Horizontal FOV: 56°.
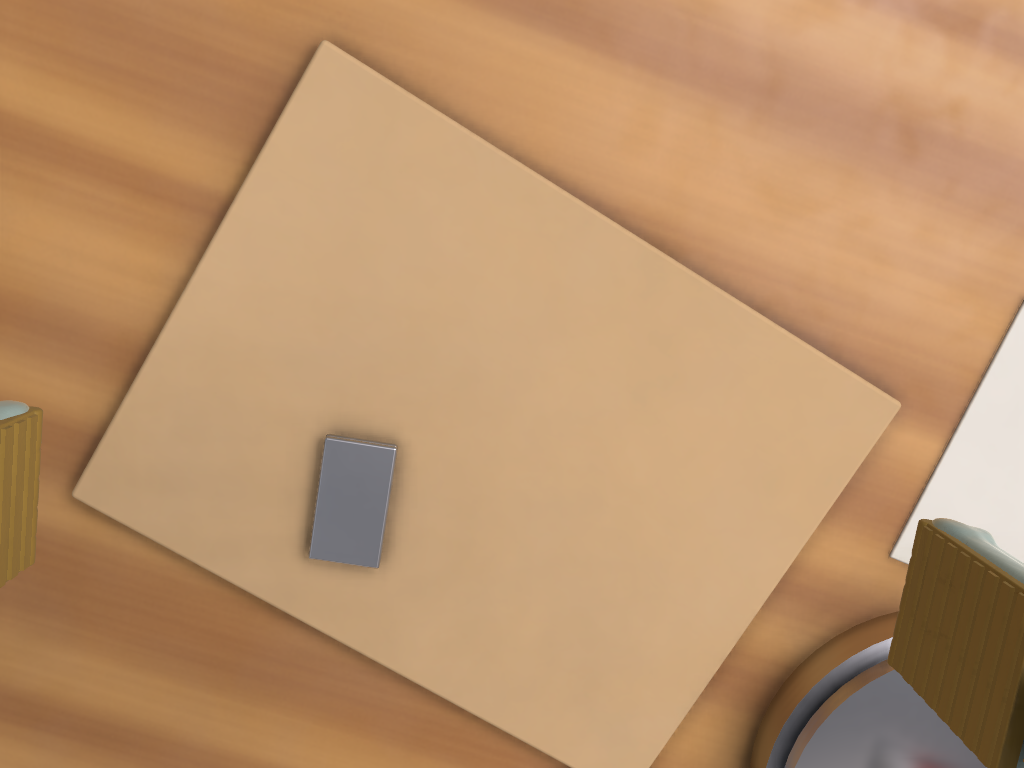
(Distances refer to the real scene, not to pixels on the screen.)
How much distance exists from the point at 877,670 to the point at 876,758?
35mm

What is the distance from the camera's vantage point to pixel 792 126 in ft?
1.197

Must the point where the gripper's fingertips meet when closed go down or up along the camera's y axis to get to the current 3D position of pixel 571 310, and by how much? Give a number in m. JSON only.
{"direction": "up", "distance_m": 0.059}

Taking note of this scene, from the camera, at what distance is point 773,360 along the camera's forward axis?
37.4 centimetres

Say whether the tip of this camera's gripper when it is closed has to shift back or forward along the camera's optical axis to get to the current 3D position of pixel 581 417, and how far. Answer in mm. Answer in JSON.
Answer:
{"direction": "forward", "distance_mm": 179}

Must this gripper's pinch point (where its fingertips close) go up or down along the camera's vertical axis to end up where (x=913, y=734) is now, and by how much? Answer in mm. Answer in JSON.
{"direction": "down", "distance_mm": 106}

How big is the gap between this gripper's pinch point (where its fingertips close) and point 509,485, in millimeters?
183

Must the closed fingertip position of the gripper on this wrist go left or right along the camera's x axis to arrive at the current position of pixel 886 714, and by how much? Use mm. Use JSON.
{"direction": "right", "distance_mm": 152}

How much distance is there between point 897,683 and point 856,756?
3.4cm

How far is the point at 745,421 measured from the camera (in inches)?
14.89

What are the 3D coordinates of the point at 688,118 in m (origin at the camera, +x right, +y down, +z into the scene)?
(0.066, -0.100, 0.363)

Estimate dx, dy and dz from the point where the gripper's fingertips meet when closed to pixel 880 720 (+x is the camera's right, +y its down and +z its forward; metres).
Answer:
(0.150, 0.100, 0.181)

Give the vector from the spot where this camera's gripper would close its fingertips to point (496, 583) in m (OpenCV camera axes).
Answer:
(0.000, 0.048, 0.191)

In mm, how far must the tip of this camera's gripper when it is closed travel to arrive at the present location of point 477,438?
179

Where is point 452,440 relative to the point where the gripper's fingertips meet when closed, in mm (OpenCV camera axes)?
(-17, -10, 179)

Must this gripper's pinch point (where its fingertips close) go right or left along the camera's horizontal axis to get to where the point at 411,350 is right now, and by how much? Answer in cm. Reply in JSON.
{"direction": "left", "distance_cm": 3.2}

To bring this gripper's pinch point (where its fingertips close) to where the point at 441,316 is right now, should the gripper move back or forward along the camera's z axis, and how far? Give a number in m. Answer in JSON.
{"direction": "forward", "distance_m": 0.169}

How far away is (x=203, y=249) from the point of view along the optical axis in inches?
14.46

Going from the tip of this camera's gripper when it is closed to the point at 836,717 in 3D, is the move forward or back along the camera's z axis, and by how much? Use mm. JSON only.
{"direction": "forward", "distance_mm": 181}

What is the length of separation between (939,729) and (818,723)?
47 mm
